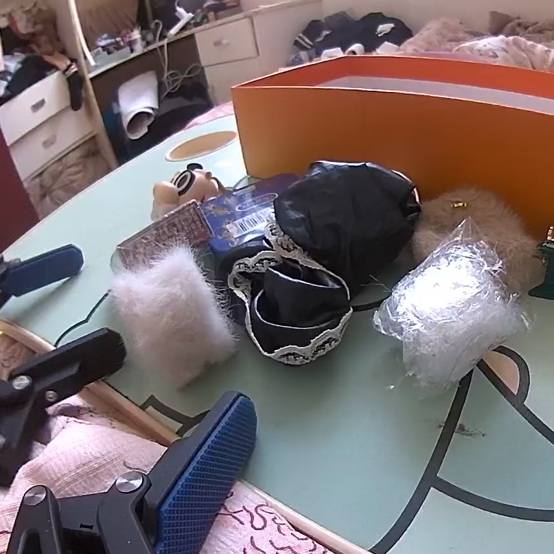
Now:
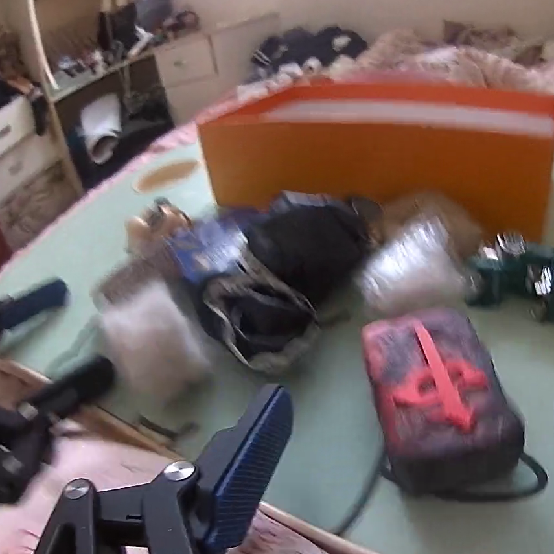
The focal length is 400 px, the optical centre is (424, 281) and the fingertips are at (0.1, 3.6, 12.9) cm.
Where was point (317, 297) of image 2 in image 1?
[353, 276]
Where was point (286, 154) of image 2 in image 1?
[326, 126]
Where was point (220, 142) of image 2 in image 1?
[255, 107]
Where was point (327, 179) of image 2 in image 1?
[370, 154]
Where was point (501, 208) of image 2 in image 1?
out of view
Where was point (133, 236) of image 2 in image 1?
[160, 200]
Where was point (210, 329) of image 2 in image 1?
[231, 306]
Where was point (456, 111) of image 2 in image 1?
[508, 94]
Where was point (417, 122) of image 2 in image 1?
[468, 101]
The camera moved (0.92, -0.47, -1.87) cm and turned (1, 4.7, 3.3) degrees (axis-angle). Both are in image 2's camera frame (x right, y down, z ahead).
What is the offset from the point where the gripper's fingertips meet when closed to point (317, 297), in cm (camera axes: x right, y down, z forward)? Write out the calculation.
Same point in image 1: (353, 276)
Lens distortion: small
Without the rotation = (353, 276) rotated by (-1, -4.7, -3.3) degrees = (319, 288)
Shift in y = 288 − 297 = -9 px, too small to triangulate
Depth by eye ≈ 16.5 cm
Right of the camera = (x − centre x) × depth / focal length = (317 − 424) × 16.5 / 400 = -4.4 cm
Down from the camera = (y − centre y) × depth / focal length = (297 − 281) × 16.5 / 400 = 0.7 cm
Offset = (right, down, depth) − fingertips = (-4.4, 0.7, 16.5) − (0.1, 3.6, 12.9) = (-4.5, -2.9, 3.6) cm
If I closed now, would that point be between the fingertips? no
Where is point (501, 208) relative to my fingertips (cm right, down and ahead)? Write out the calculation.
Same point in image 1: out of view, so can't triangulate
Depth by eye ≈ 20.5 cm
Right of the camera = (x − centre x) × depth / focal length = (501 − 424) × 20.5 / 400 = 3.9 cm
Down from the camera = (y − centre y) × depth / focal length = (208 − 281) × 20.5 / 400 = -3.7 cm
Offset = (right, down, depth) − fingertips = (3.9, -3.7, 20.5) − (0.1, 3.6, 12.9) = (3.8, -7.3, 7.6) cm
If I closed now, would that point be between the fingertips? no
